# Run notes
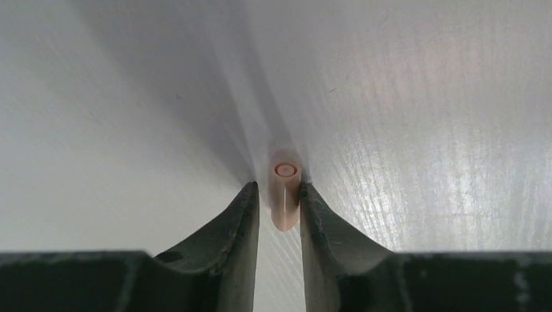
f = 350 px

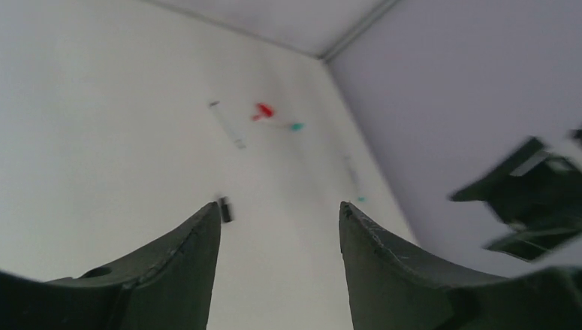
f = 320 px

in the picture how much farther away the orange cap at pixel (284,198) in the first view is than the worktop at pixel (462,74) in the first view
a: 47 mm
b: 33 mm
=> b
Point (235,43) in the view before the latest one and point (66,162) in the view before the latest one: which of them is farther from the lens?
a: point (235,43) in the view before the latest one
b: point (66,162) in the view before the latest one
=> b
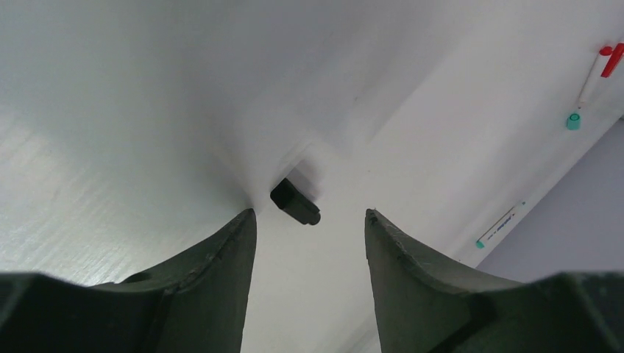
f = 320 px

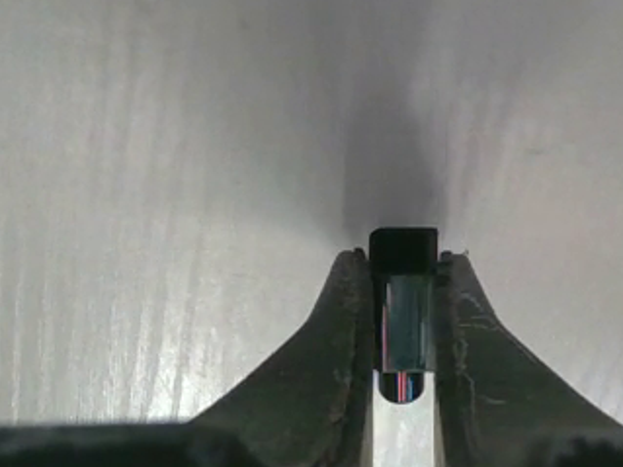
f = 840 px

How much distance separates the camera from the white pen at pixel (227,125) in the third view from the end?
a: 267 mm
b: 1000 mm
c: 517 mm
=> c
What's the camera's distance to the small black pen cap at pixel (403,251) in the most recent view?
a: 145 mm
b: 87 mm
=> a
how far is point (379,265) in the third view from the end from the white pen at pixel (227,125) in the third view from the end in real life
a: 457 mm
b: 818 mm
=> a
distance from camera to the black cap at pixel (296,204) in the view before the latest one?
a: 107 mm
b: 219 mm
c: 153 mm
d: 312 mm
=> c
